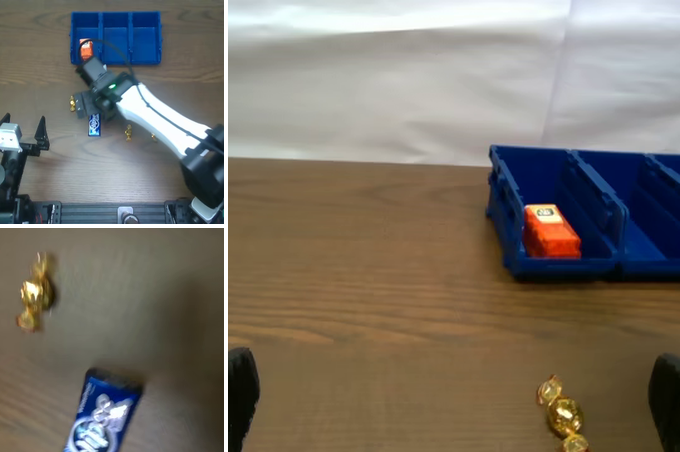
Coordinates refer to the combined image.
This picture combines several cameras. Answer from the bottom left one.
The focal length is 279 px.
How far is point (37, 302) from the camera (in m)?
0.19
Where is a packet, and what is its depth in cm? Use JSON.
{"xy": [98, 432], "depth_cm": 18.3}
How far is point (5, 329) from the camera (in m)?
0.21
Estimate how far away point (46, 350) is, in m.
0.20
